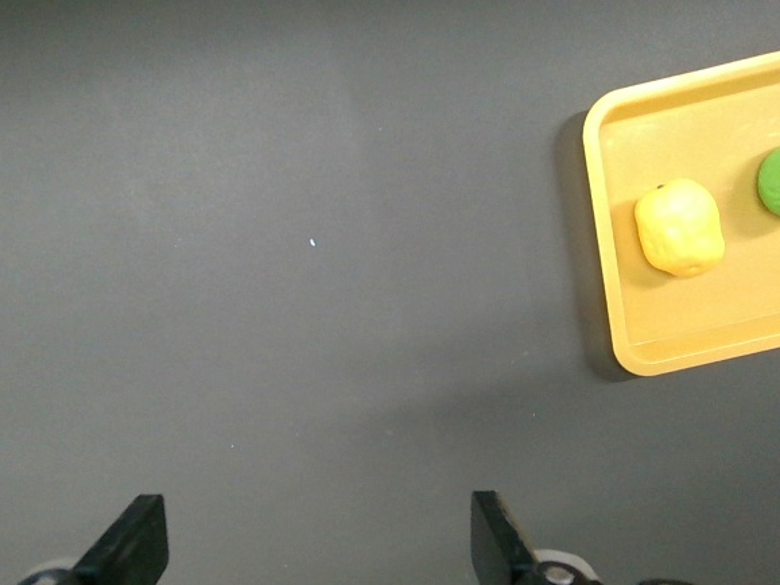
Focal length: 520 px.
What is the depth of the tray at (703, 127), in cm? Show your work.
Physical span ≈ 26.4 cm
Edges: (678, 76), (719, 359)
Span in pixels = √((719 − 678)² + (359 − 76)²) = 286 px
Depth = focal length × physical span ÷ span in pixels = 520 × 26.4 ÷ 286 = 48.0 cm
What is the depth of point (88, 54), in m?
0.465
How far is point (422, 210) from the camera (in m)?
0.495
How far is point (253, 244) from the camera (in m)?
0.497
